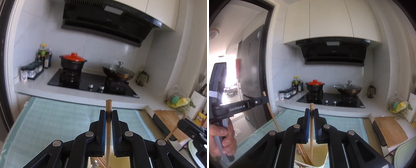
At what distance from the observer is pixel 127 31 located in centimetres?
96.6

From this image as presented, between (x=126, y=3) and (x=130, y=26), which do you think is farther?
(x=130, y=26)

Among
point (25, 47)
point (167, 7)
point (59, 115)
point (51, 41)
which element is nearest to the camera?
point (59, 115)

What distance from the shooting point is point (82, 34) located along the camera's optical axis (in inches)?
41.10

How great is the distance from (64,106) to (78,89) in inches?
6.85

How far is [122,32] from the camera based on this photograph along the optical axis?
3.220 ft

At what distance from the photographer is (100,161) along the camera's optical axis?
0.868 feet

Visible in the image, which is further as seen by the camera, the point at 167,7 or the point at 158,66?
the point at 158,66

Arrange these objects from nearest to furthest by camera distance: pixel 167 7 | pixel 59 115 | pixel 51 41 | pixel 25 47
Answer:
1. pixel 59 115
2. pixel 25 47
3. pixel 167 7
4. pixel 51 41

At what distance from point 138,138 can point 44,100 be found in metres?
0.68

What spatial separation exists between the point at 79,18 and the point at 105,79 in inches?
26.60

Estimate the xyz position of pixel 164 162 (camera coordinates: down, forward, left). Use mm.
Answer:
(50, 45, -38)

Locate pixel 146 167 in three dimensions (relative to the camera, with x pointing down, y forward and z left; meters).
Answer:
(0.049, 0.044, -0.025)

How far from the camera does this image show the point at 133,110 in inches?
30.59

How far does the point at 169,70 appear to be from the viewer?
0.87m

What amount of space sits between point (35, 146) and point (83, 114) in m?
0.34

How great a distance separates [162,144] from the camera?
0.201ft

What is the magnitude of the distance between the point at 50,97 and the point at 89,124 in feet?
1.03

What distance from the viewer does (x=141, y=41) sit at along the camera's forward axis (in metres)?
1.06

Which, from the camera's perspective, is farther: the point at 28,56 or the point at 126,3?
the point at 28,56

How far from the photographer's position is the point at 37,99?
0.60m

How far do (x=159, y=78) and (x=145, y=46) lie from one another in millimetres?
468

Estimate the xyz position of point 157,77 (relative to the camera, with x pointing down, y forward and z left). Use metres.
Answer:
(-0.070, 1.021, -0.579)
